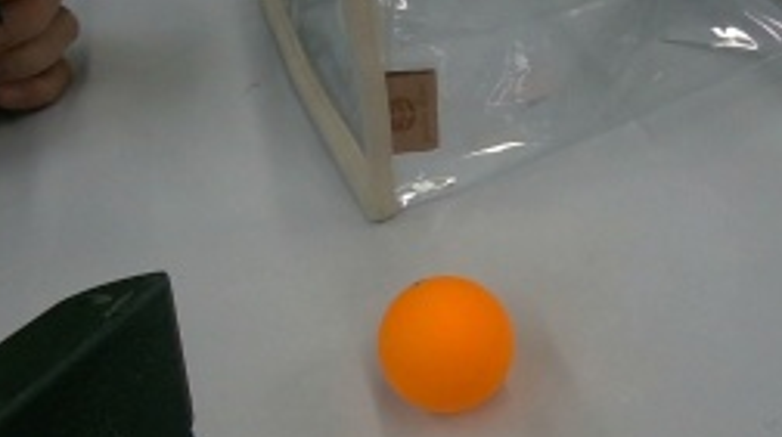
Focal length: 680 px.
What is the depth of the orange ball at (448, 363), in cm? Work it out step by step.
Real span: about 3.9 cm
Opposite edges: (448, 277), (448, 413)
Span in pixels = 413 - 277 = 136 px
Depth = focal length * real span / span in pixels = 680 * 3.9 / 136 = 19.5 cm
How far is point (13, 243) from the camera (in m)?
0.276
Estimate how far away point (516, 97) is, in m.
0.307
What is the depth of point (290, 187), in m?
0.283
